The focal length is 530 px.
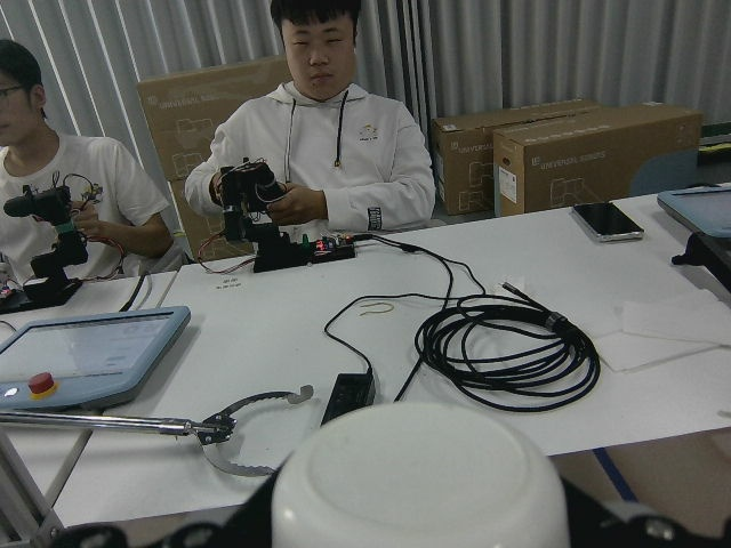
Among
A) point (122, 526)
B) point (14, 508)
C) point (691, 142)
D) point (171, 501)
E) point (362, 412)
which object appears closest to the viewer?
point (362, 412)

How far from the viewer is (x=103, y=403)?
683 millimetres

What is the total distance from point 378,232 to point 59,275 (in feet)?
2.215

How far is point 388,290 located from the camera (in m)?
0.885

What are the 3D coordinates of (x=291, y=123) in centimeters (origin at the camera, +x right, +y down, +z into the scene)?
(-18.8, -37.2, 131.5)

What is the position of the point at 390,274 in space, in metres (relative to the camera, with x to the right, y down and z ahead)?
(0.039, 0.001, 0.933)

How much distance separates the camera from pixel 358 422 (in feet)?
0.436

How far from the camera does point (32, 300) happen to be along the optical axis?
1002mm

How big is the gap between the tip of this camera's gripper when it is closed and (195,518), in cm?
34.0

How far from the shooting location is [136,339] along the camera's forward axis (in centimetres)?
78.9

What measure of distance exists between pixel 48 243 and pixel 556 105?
273.3cm

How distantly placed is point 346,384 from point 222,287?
17.08 inches

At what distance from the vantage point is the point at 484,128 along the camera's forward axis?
111.75 inches

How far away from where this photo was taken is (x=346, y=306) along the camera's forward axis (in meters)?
0.857

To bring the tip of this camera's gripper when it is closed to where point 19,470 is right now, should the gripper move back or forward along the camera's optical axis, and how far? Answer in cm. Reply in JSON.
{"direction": "forward", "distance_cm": 23.3}

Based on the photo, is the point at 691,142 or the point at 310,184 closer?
the point at 310,184

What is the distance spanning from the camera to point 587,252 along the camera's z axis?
906mm

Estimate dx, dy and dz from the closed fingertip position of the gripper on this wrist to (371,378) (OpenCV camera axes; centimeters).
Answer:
(-0.7, 6.9, 48.2)

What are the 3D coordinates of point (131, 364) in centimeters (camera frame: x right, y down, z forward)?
(-32.4, 12.5, 73.0)

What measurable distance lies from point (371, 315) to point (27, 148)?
40.62 inches

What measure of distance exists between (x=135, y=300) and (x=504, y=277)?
0.657 meters

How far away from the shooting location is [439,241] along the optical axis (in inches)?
40.31

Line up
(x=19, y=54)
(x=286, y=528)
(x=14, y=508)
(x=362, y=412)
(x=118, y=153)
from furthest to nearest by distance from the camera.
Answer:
(x=118, y=153) → (x=19, y=54) → (x=14, y=508) → (x=362, y=412) → (x=286, y=528)

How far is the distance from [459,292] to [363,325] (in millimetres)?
166

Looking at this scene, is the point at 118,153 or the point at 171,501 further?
the point at 118,153

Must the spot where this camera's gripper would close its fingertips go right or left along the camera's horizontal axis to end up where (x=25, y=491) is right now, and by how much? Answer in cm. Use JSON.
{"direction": "left", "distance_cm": 26.8}

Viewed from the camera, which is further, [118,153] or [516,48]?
[516,48]
